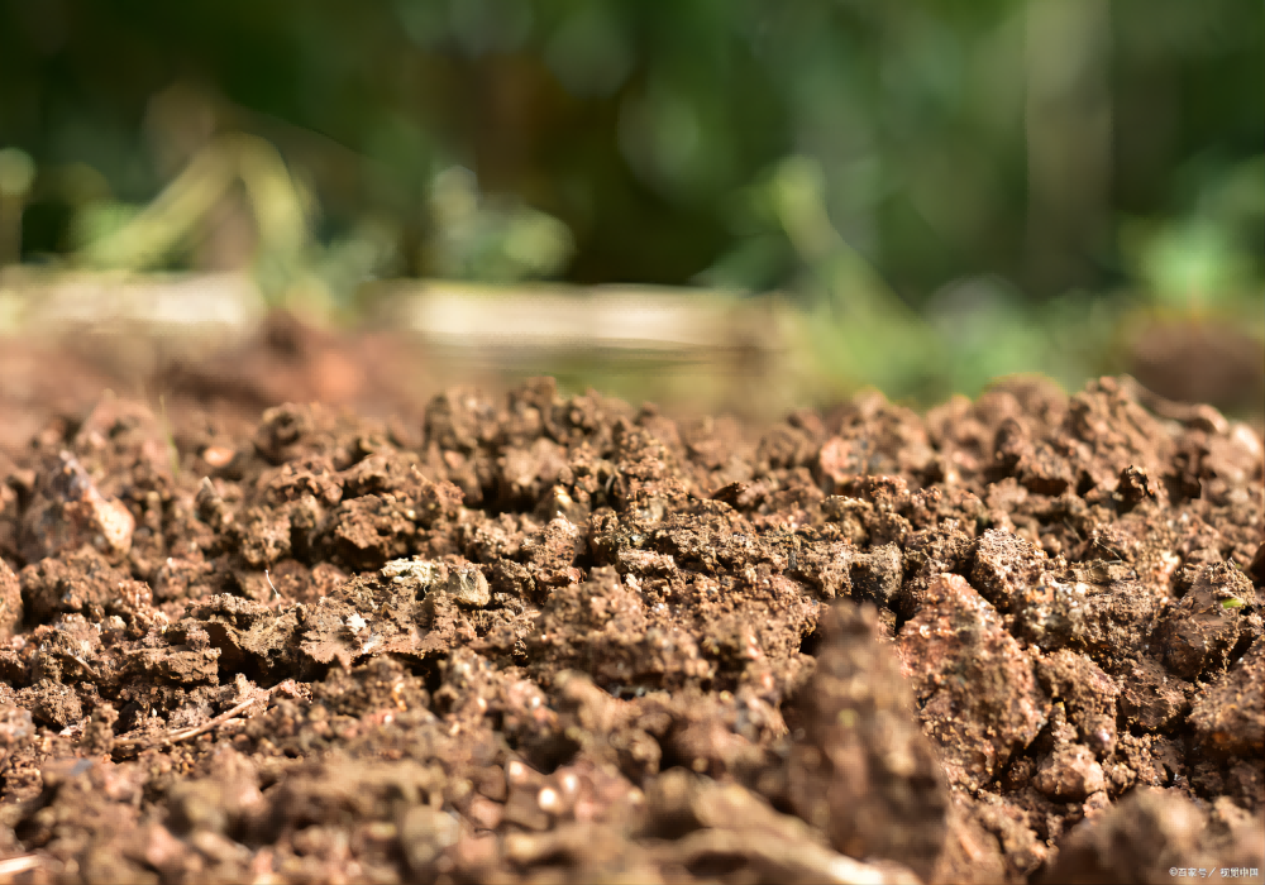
<question>what's the real distance the spot at (x=431, y=532) to the small stone at (x=76, y=517)</question>
<answer>Around 7.5 cm, point to point.</answer>
<question>Which has the larger distance to the camera, the small stone at (x=76, y=517) or the spot at (x=472, y=698)?</question>
<answer>The small stone at (x=76, y=517), I'd say.</answer>
<question>Can you tell if the spot at (x=506, y=694) is closer to the camera than the spot at (x=431, y=532)? Answer yes or no.</question>
<answer>Yes.</answer>
<question>What's the depth of the spot at (x=1112, y=617) in this frame?</question>
<answer>The camera is 25.6 cm from the spot at (x=1112, y=617).</answer>
